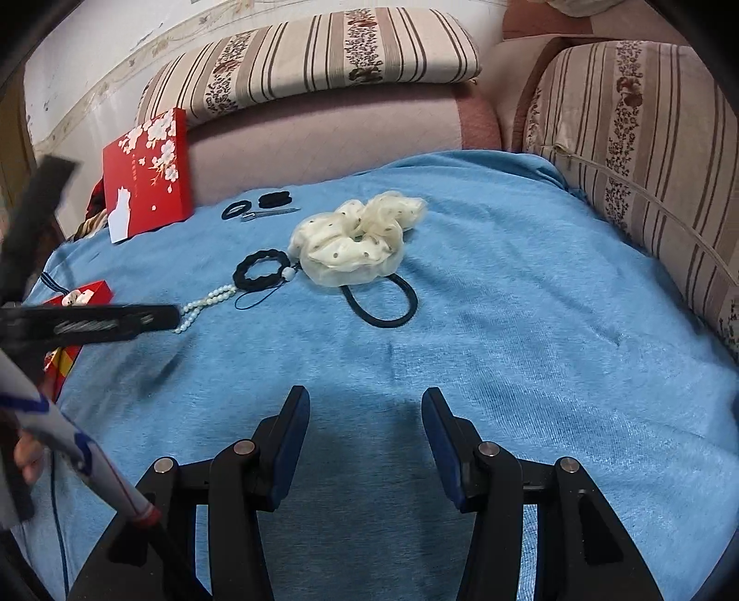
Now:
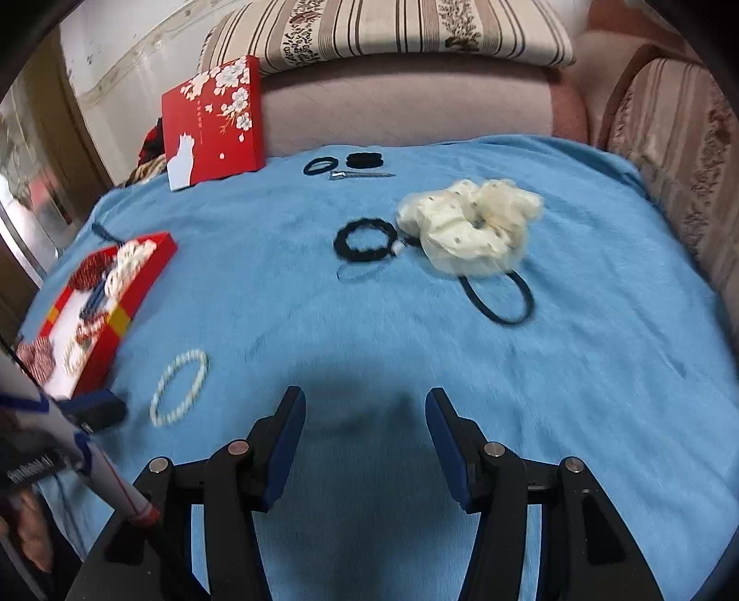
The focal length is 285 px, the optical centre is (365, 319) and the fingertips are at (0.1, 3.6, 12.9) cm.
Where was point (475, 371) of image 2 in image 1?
[352, 376]
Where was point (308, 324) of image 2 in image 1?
[208, 351]
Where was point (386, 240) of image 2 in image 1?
[278, 267]
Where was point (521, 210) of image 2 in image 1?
[397, 214]
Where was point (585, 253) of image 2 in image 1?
[486, 247]
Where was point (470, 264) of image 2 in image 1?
[351, 275]
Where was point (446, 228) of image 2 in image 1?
[324, 245]
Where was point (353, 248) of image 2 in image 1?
[248, 278]
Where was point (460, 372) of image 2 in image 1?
[337, 378]
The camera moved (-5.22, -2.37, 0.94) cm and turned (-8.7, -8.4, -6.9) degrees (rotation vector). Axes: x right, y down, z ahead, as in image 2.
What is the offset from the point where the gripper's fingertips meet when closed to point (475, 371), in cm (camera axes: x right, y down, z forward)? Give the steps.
In image 1: (352, 376)
Lens distortion: too large to triangulate
Depth by eye ≈ 16.1 cm
Right of the camera ≈ 6.7 cm
Down from the camera ≈ 3.2 cm
From the fingertips = (right, down, depth) − fingertips = (6.7, 3.2, 16.1) − (0.1, 3.6, 12.9) = (6.6, -0.4, 3.2) cm
Between the fingers? no
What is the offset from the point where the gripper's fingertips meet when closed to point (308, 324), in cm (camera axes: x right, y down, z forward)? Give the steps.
In image 1: (208, 351)
Lens distortion: too large to triangulate
Depth by eye ≈ 20.5 cm
Right of the camera = (x − centre x) × depth / focal length = (308 − 365) × 20.5 / 285 = -4.1 cm
Down from the camera = (y − centre y) × depth / focal length = (324 − 319) × 20.5 / 285 = 0.4 cm
From the fingertips = (right, down, depth) − fingertips = (-4.1, 0.4, 20.5) − (0.1, 3.6, 12.9) = (-4.2, -3.2, 7.6) cm
Between the fingers? no
